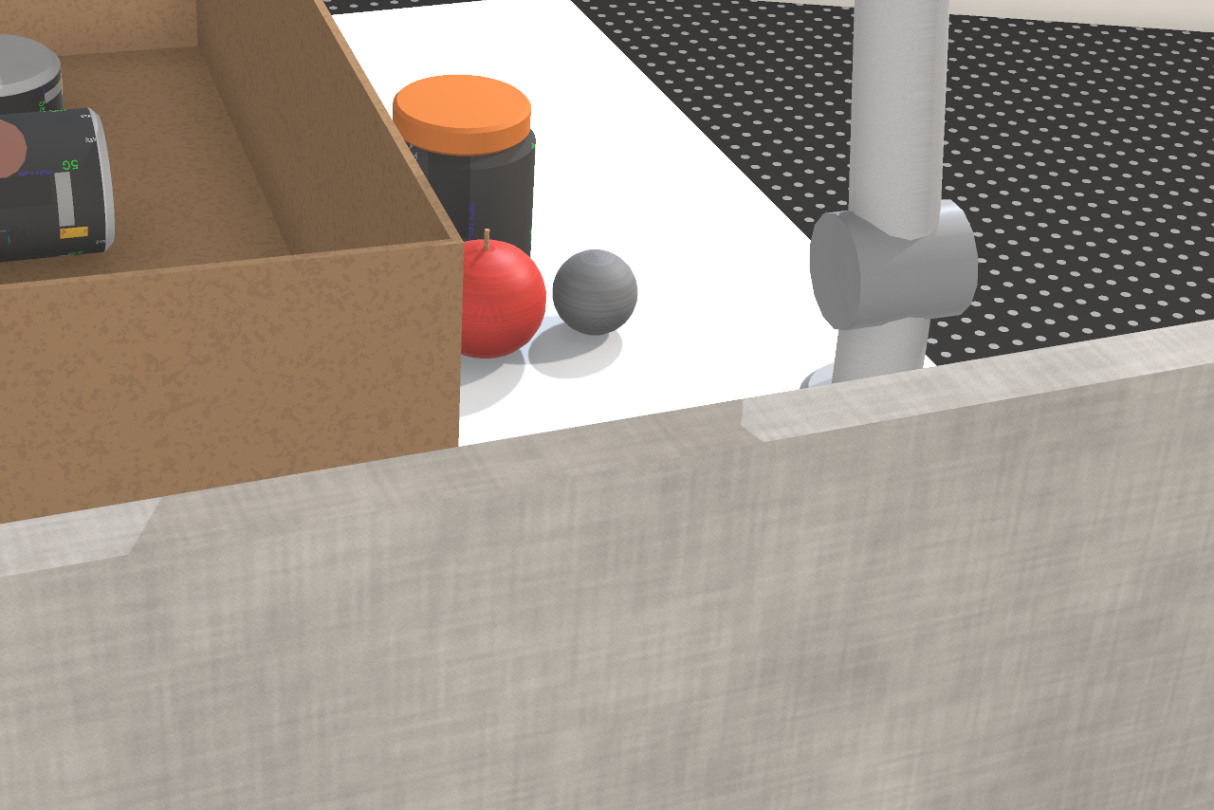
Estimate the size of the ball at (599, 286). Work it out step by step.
Real size: about 4.2 cm
Edges: (565, 322), (624, 262)
Apparent size = sqrt((624 - 565)^2 + (322 - 262)^2) = 84 px
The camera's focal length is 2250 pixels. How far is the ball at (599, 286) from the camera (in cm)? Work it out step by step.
Depth = focal length * real size / apparent size = 2250 * 4.2 / 84 = 112.5 cm
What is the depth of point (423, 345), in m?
0.859
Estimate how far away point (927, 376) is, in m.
0.580
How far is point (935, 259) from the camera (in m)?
0.972
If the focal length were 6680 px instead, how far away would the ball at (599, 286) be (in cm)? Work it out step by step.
Depth = focal length * real size / apparent size = 6680 * 4.2 / 84 = 334.0 cm
